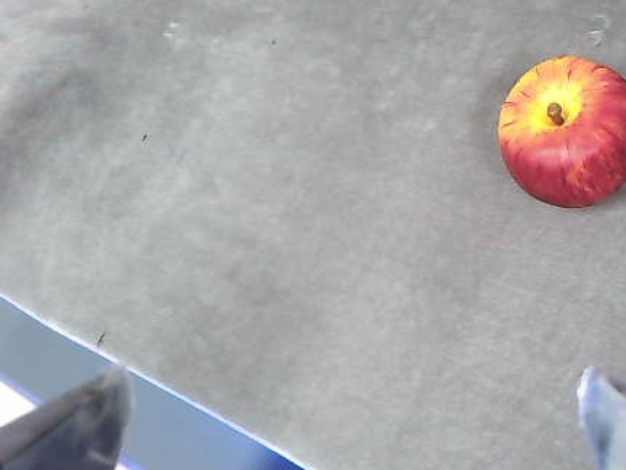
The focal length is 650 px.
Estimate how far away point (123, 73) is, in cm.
53.9
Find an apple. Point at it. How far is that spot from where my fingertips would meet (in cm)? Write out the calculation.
Where the fingertips would meet: at (360, 386), depth: about 13.4 cm
Apple: at (571, 130), depth: about 31.4 cm
Forward = object depth - fingertip depth = 31.4 - 13.4 = 18.0 cm
Right of the fingertips: about 10.1 cm
Down from the fingertips: about -8.8 cm
Distance = sqrt(forward^2 + right^2 + down^2) = sqrt(18.0^2 + 10.1^2 + (-8.8)^2) = 22.4 cm
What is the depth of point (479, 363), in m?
0.35
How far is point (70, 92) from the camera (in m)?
0.55
